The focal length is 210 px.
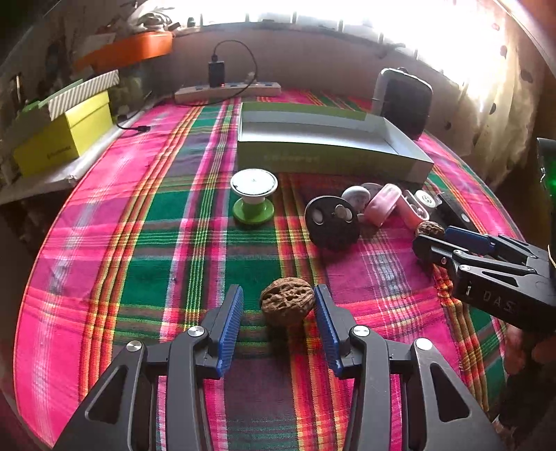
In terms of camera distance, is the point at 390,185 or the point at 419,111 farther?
the point at 419,111

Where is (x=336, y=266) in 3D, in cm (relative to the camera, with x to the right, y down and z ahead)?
(4.1, 2.2, 14.6)

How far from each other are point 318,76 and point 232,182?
59.3 cm

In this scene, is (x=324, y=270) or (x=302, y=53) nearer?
(x=324, y=270)

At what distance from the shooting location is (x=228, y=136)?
0.262 m

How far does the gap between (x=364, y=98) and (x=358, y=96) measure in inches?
0.81

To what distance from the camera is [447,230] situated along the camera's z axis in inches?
6.53

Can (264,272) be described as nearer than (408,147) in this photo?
Yes

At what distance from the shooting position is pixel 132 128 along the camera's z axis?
27.1 centimetres

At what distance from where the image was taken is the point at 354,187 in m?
0.170

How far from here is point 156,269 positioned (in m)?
0.132

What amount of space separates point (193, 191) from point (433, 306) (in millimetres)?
228

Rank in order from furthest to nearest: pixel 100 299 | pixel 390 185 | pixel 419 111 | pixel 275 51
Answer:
pixel 275 51 → pixel 419 111 → pixel 390 185 → pixel 100 299

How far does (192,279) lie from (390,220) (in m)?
0.176

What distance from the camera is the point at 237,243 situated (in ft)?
0.500

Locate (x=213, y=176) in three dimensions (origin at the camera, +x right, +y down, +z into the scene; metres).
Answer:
(-0.064, -0.060, 0.202)

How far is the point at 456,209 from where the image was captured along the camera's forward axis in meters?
0.175

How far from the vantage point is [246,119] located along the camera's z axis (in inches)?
11.34

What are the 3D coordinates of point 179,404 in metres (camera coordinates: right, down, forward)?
(-0.027, 0.047, 0.041)

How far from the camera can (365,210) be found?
16.8cm

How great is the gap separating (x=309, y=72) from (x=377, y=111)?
0.328 meters

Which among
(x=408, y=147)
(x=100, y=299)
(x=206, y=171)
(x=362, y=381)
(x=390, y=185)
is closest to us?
(x=362, y=381)

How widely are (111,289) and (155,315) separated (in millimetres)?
46
